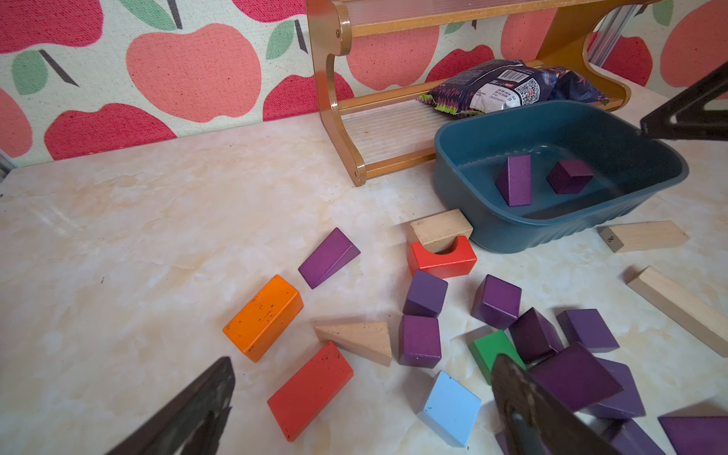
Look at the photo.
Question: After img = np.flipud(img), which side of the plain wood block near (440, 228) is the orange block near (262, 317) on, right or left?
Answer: Left

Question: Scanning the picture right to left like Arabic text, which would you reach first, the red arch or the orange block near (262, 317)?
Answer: The red arch

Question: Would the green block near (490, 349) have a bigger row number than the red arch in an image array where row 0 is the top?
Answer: Yes

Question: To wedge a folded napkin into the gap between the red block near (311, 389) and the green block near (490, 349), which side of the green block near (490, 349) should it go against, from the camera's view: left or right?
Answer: Left

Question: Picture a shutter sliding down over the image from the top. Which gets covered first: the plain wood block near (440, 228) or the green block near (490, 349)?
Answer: The plain wood block

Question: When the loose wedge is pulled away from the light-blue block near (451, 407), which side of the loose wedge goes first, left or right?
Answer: Left

